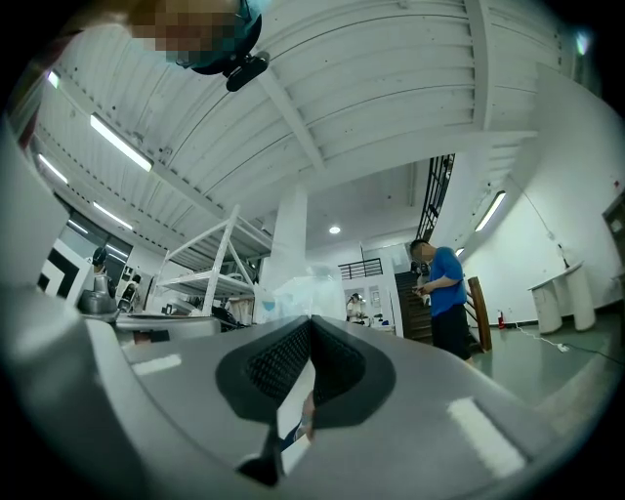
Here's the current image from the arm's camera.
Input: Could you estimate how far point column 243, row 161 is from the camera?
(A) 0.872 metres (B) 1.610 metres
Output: B
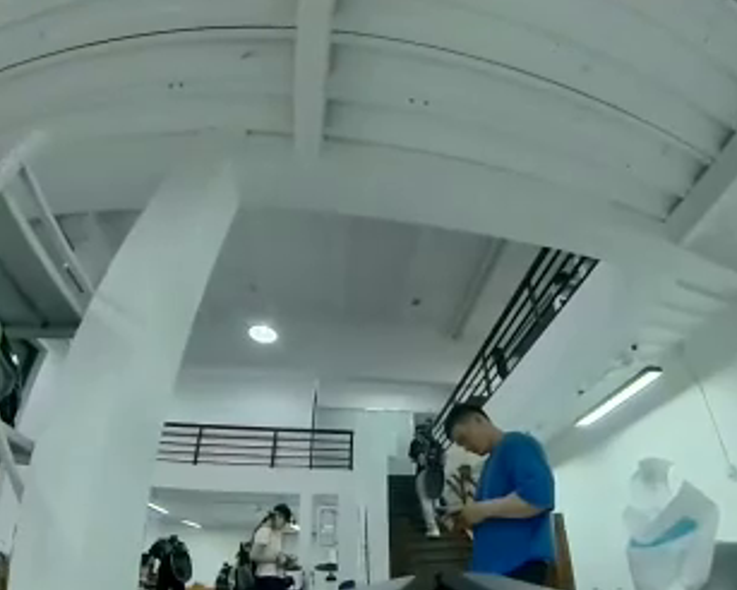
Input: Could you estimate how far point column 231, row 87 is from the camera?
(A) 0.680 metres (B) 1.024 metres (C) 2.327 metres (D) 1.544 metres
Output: D
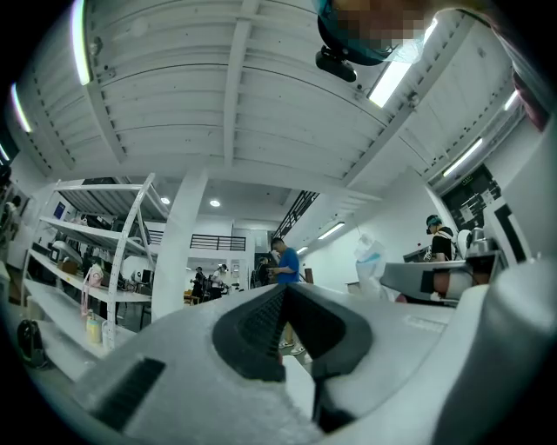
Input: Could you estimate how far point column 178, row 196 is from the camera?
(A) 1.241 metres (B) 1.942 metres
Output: A
